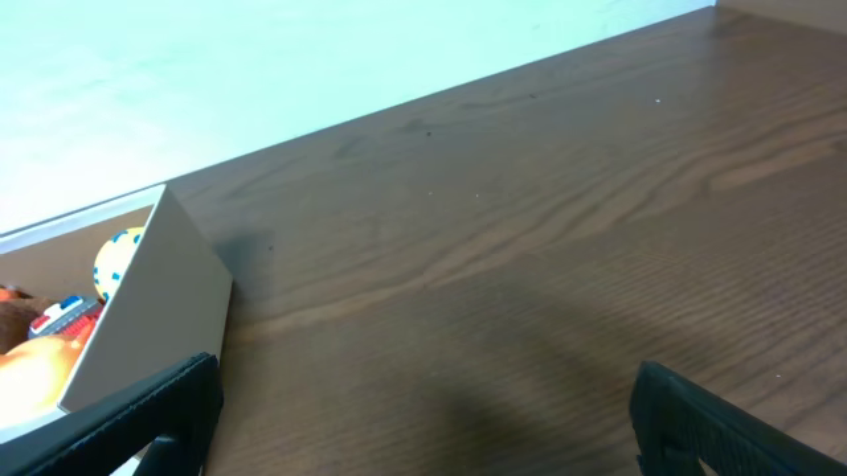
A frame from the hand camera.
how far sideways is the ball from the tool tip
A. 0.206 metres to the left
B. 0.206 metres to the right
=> A
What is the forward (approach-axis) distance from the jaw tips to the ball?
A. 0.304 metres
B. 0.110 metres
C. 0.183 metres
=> C
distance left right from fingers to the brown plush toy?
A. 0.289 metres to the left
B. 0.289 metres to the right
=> A
